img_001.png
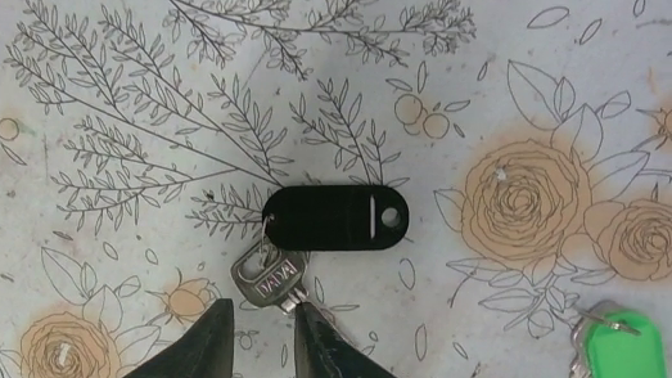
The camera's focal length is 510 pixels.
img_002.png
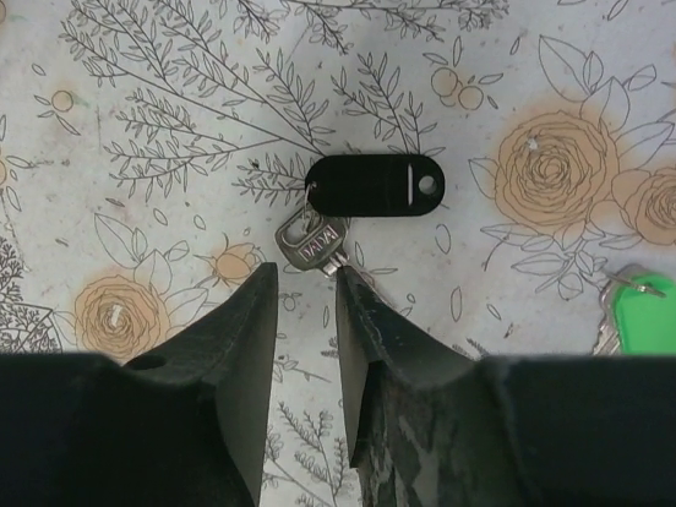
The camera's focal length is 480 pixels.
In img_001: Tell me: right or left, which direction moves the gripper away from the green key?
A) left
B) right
A
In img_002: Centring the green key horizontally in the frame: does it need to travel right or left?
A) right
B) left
B
